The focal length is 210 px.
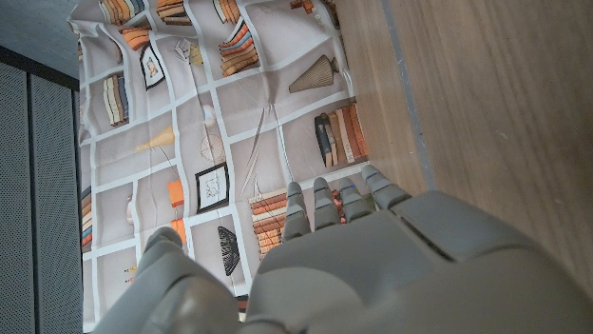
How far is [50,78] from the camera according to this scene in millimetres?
1197

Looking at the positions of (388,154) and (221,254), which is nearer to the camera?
(388,154)

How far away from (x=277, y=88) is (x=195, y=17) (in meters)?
0.356

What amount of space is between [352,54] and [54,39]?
1505 millimetres

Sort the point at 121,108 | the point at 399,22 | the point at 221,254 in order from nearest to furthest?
the point at 399,22, the point at 221,254, the point at 121,108

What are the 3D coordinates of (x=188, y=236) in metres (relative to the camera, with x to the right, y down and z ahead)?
(-0.287, 0.170, 0.550)

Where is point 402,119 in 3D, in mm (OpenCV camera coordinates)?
(136, -56, 277)

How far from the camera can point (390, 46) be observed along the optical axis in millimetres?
272

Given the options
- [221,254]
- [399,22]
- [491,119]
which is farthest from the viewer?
[221,254]

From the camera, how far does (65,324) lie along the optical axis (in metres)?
0.996

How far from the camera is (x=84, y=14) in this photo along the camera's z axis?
2.472 ft

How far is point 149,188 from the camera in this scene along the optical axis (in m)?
0.592

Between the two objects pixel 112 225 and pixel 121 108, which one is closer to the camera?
pixel 112 225

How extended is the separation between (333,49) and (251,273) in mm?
551

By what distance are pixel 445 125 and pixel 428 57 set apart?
0.059m

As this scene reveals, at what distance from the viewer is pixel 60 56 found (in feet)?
3.799

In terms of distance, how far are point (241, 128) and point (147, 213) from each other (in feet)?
1.131

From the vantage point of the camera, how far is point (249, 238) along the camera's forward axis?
1.715 ft

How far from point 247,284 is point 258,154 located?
0.297 meters

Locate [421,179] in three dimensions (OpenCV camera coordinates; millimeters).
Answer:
(148, 14, 255)

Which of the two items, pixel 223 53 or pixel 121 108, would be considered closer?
pixel 223 53

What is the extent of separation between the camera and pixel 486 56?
0.137 metres

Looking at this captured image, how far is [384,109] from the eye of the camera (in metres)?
0.338
